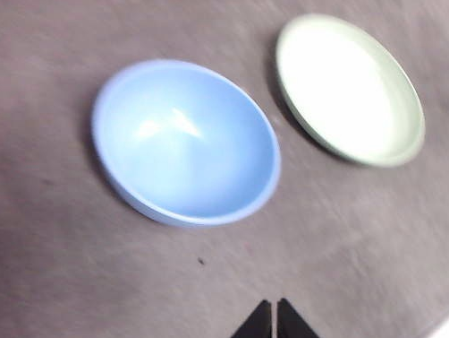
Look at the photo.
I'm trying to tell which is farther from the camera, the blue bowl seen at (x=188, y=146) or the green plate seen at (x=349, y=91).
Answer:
green plate
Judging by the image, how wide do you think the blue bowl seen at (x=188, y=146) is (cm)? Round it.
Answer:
14
